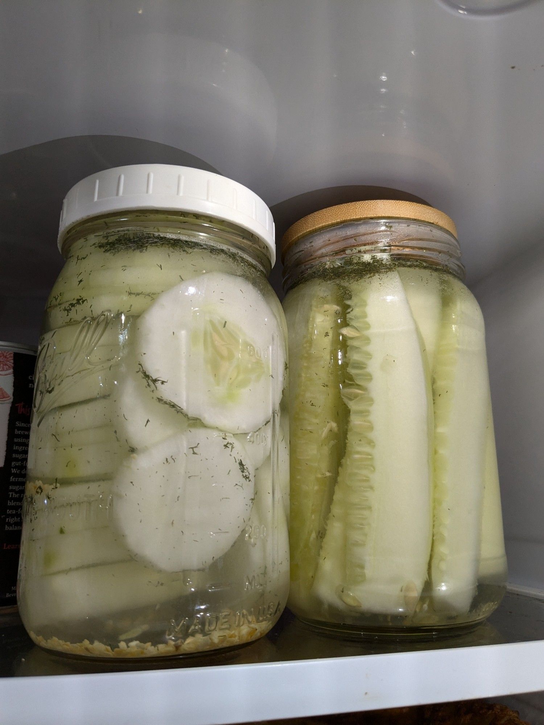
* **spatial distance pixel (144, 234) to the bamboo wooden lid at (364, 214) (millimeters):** 105
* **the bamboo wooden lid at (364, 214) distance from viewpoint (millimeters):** 360
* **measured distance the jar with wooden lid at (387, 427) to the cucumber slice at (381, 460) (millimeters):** 14
